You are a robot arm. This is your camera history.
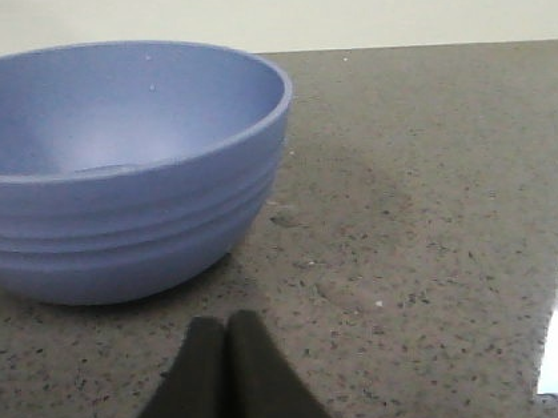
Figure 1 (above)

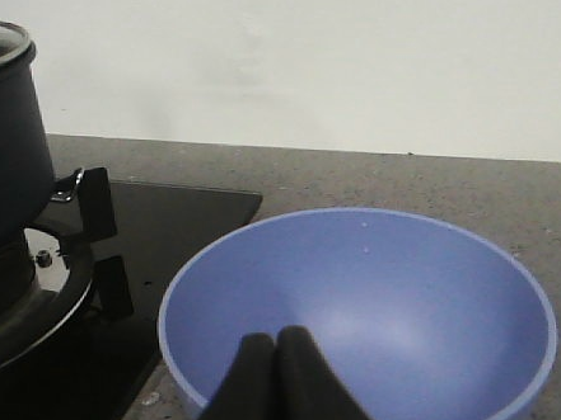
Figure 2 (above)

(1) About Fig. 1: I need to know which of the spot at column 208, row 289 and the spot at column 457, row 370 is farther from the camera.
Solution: spot at column 208, row 289
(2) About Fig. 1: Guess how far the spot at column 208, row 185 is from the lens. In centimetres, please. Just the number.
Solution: 20.3
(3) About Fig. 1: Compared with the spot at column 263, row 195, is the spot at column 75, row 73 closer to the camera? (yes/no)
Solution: no
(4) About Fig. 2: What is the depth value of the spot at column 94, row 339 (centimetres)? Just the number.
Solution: 33.6
